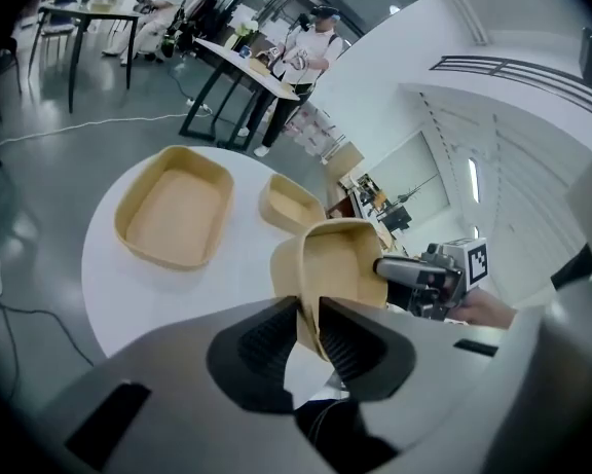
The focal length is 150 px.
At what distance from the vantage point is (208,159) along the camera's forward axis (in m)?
0.206

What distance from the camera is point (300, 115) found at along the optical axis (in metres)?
2.315

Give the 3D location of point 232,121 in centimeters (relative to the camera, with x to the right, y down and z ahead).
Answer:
(-79.7, -139.2, 155.1)

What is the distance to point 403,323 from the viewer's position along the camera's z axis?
62mm

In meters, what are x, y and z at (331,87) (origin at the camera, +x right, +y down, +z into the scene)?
(0.641, -2.828, 2.157)

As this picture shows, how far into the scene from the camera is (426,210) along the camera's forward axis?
13.471 ft

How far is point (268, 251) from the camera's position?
0.901 feet

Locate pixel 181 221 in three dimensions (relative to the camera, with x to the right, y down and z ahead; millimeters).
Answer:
(-157, -19, 187)

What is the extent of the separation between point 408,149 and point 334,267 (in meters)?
4.371

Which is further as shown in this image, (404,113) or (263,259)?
(404,113)

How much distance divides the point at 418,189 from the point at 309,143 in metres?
3.502

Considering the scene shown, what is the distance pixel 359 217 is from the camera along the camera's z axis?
1590mm

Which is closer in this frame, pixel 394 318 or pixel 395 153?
pixel 394 318

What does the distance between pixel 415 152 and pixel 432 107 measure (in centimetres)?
119.7

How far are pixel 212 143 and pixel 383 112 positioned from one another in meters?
3.320

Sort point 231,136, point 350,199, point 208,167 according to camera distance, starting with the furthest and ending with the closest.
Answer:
1. point 350,199
2. point 231,136
3. point 208,167

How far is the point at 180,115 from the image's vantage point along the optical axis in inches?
40.23

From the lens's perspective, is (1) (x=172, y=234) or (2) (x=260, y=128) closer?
(1) (x=172, y=234)

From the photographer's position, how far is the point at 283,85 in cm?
84.2

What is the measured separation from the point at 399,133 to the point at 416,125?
18.91 inches

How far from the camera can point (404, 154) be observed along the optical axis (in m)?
3.000

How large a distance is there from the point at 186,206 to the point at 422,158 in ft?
15.834

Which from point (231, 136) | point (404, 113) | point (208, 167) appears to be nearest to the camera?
point (208, 167)
